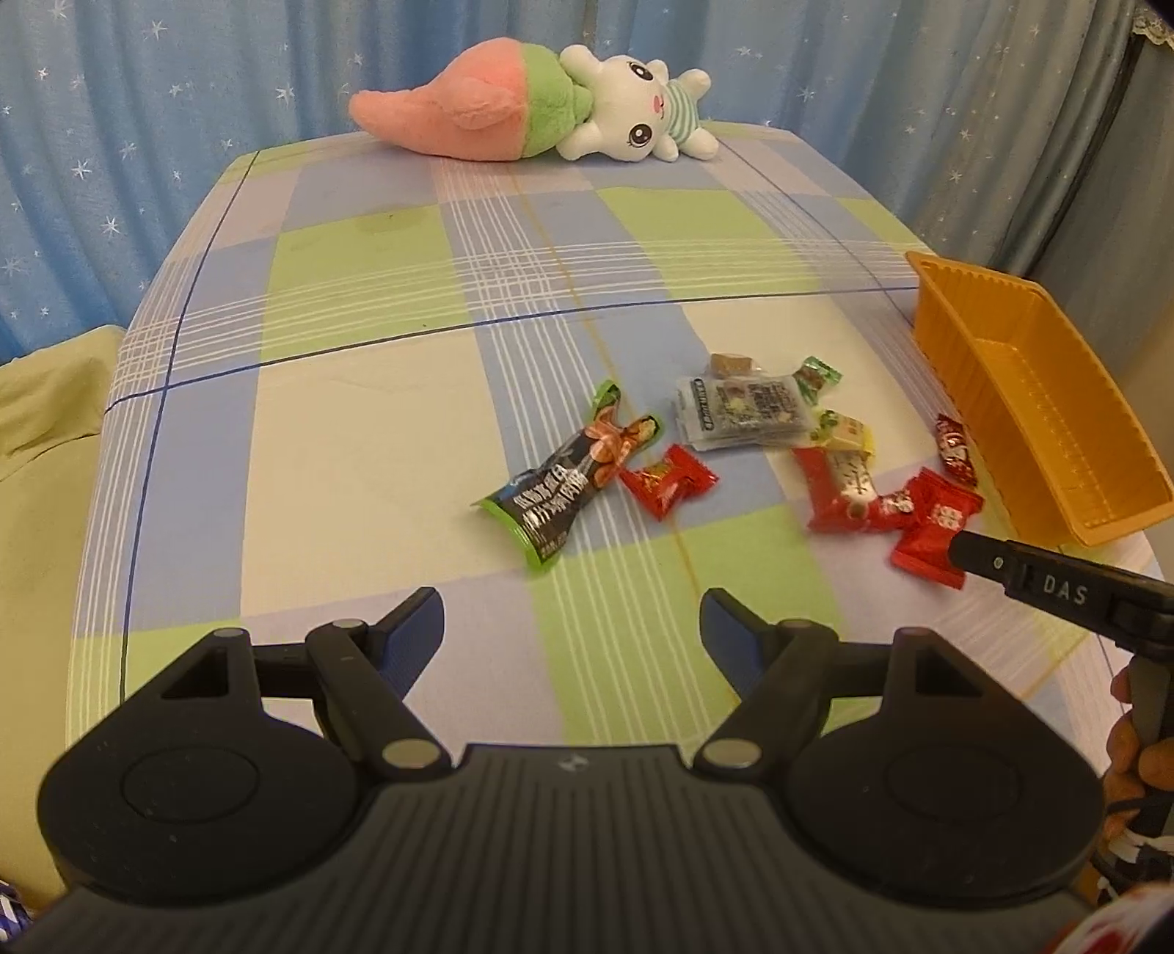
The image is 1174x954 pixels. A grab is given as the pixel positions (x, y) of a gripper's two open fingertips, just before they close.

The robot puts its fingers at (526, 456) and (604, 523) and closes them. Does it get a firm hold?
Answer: Yes

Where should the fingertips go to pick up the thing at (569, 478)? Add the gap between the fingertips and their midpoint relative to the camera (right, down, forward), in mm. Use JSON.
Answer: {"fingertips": [[551, 443], [668, 545]], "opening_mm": 82, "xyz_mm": [18, 13, 278]}

